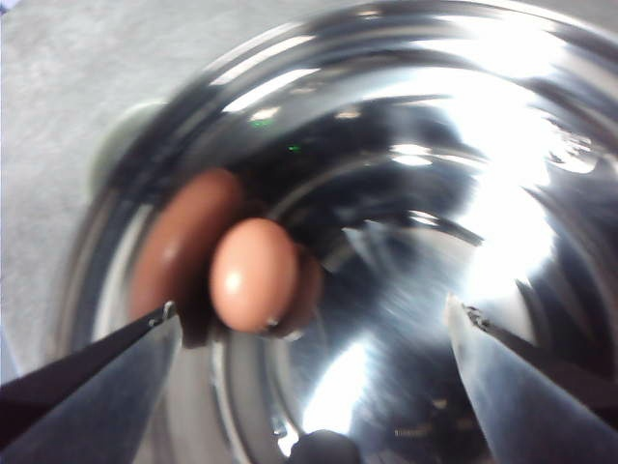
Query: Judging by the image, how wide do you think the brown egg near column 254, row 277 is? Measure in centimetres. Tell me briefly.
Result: To grasp the brown egg near column 254, row 277, the gripper must open about 4.4cm.
